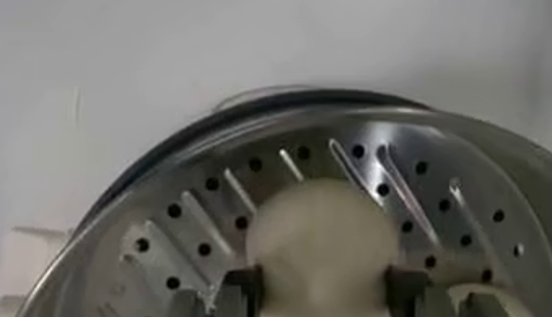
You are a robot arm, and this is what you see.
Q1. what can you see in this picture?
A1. there's a round metal tray with holes and slots, a pale round item, part of another pale item, dark gripper fingers and a whitish surface.

Q2. Can you measure the perforated tray @ (179, 259) to point (346, 69)? Roughly is fine. Say it as you would aloud.
A2. twenty-two centimetres

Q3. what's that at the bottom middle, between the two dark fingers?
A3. a pale, round bun-like thing

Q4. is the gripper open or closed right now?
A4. open, fingers apart

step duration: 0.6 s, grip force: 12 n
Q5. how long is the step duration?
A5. the step duration is 0.6 s.

